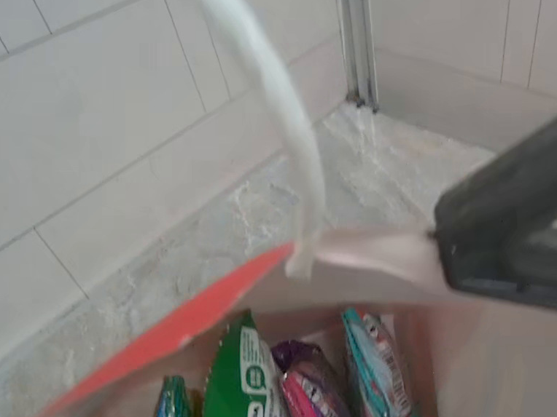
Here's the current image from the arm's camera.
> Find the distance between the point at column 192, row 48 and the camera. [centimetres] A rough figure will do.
roughly 58 centimetres
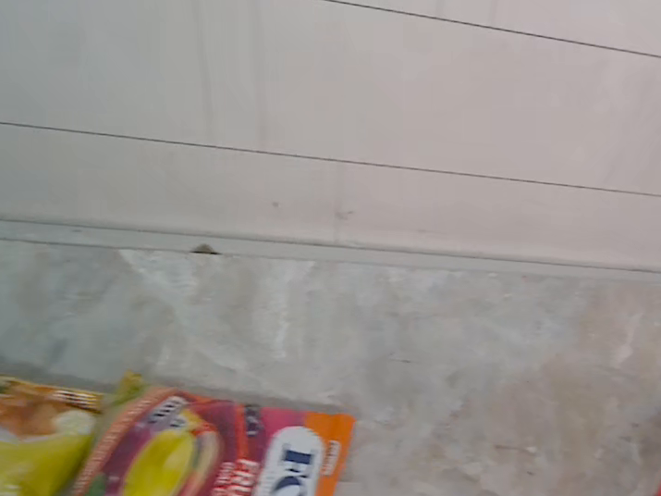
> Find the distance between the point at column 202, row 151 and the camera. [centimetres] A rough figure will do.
roughly 56 centimetres
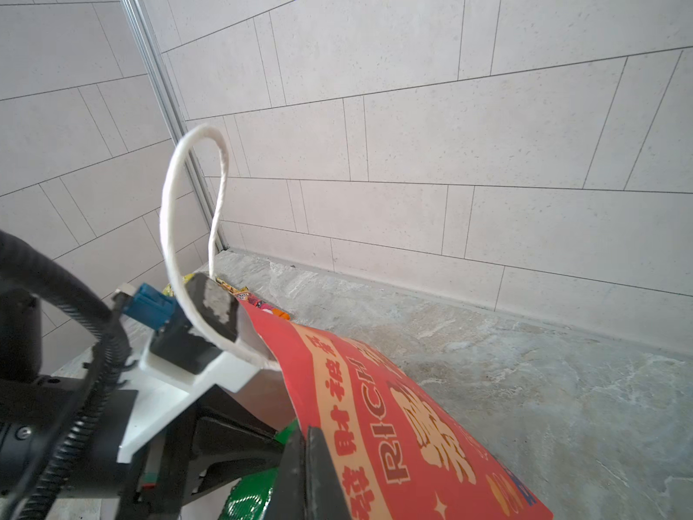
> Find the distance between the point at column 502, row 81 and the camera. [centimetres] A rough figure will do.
roughly 41 centimetres
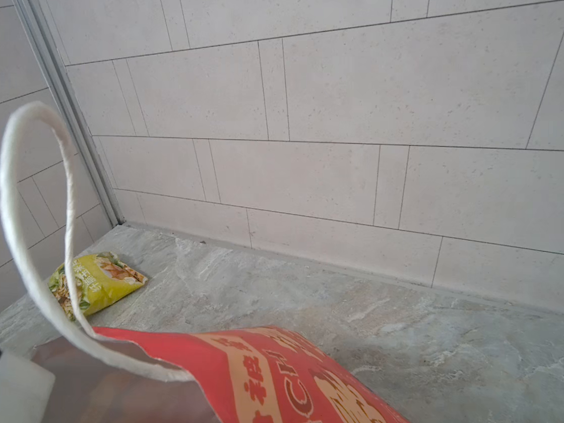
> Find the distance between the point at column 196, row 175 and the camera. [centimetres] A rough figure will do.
roughly 68 centimetres
